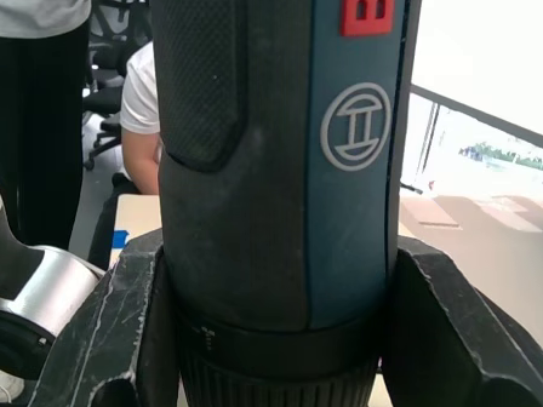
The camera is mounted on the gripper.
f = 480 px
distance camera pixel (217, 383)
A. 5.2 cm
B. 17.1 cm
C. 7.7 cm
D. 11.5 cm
C. 7.7 cm

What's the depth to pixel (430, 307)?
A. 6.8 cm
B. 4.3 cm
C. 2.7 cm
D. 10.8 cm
A. 6.8 cm

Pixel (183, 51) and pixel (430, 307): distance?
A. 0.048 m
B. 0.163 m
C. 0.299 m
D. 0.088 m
A. 0.048 m

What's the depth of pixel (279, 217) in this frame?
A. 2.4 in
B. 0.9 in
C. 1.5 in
A. 2.4 in

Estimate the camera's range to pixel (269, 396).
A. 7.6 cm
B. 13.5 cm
A. 7.6 cm

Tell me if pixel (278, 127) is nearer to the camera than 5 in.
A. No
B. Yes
B. Yes

